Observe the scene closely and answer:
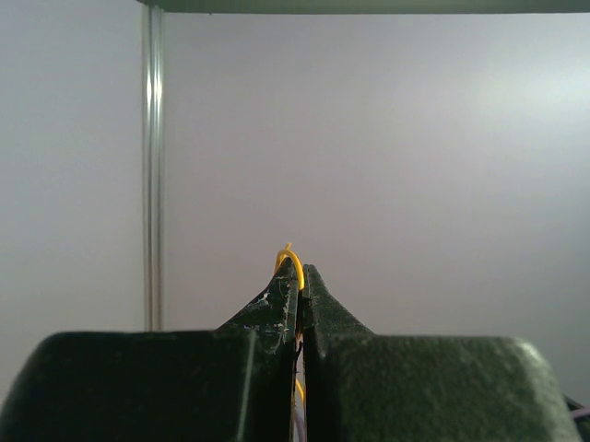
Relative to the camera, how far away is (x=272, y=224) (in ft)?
2.608

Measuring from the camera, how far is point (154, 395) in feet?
0.102

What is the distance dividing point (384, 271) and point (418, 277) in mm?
67

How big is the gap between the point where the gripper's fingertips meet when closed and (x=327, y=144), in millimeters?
616

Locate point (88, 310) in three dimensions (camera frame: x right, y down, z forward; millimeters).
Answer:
(-440, 180, 741)

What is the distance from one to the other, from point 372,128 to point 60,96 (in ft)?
1.850

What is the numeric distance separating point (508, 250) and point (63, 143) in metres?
0.838

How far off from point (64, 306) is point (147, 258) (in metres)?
0.225

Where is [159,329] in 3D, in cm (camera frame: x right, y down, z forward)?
(-36.8, 27.3, 93.0)

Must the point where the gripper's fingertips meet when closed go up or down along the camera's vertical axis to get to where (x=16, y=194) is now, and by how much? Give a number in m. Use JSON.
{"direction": "up", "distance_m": 0.065}

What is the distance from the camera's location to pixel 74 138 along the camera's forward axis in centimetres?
64.8

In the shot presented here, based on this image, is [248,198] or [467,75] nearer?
[467,75]

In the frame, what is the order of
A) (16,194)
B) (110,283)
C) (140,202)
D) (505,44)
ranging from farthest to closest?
(140,202) > (110,283) > (505,44) > (16,194)

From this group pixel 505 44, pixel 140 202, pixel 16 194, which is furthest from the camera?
pixel 140 202

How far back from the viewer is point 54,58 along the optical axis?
59.0 centimetres

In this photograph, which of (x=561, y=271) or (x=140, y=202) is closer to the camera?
(x=561, y=271)

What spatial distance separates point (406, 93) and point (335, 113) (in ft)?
0.459

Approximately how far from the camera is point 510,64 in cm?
63.1

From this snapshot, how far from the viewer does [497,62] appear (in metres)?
0.636

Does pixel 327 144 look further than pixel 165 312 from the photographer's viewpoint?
No

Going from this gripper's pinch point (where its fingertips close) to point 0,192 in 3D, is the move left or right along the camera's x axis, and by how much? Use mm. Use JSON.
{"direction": "left", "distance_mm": 456}

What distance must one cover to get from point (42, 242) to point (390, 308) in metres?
0.666

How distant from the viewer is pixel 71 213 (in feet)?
2.181

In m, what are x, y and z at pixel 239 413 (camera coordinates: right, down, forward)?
(-0.006, 0.018, 0.034)

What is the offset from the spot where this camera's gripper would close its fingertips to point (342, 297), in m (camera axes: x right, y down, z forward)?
(0.091, 0.141, 0.631)

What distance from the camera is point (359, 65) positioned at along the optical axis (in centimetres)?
69.2

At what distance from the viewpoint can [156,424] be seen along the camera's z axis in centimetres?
3.0
